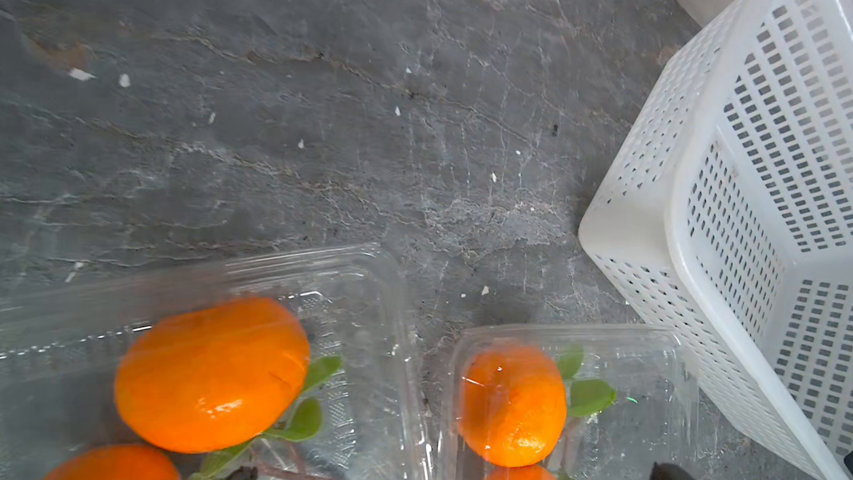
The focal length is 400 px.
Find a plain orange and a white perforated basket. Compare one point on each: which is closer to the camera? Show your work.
Plain orange: pixel (214, 371), depth ≈ 14.2 cm
White perforated basket: pixel (757, 228), depth ≈ 42.7 cm
Compare the depths: 14.2 < 42.7
Closer: plain orange
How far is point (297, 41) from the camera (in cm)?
20.5
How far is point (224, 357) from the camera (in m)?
0.145
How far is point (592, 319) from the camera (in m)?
0.304
